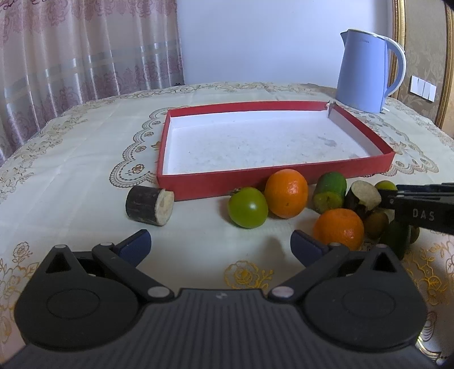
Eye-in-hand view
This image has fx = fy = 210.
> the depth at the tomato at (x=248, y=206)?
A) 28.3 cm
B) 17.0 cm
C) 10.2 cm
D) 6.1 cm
B
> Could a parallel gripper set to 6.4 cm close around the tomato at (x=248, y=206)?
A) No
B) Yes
B
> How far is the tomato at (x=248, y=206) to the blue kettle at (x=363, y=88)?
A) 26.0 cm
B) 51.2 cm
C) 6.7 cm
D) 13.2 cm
B
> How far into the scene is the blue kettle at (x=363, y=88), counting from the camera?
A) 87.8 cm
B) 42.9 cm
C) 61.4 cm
B
